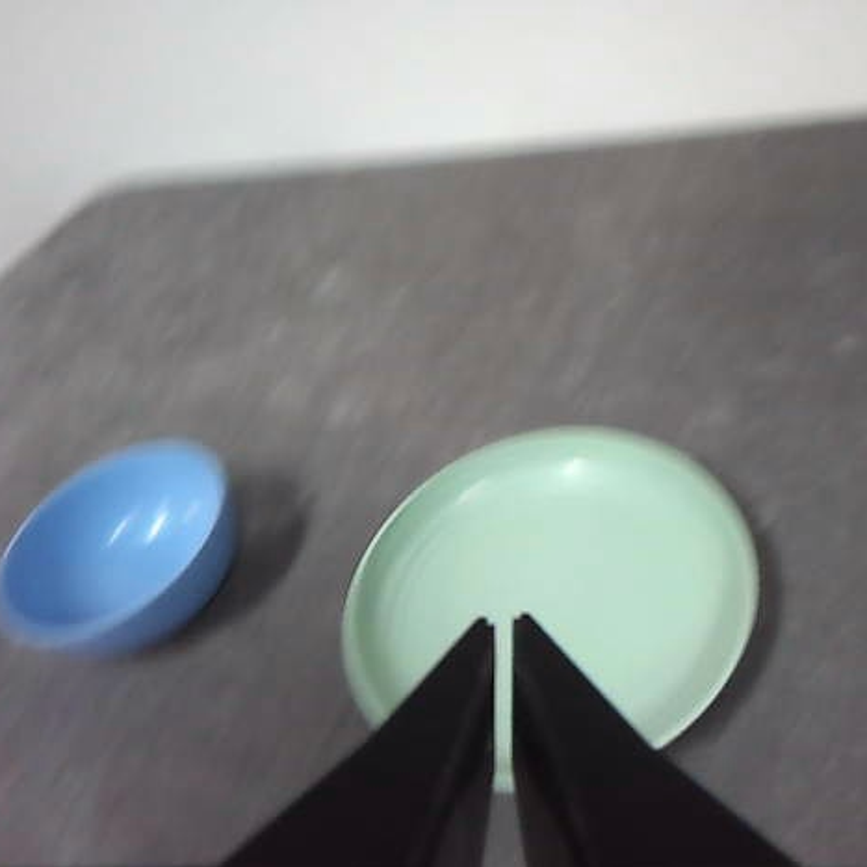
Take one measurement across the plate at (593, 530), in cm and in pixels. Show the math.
True size ≈ 19.8 cm
Edge pixels: (345, 662), (751, 543)
Size in pixels = sqrt((751 - 345)^2 + (662 - 543)^2) = 423 px
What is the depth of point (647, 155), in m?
0.707
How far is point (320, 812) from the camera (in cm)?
7.4
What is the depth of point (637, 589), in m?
0.410
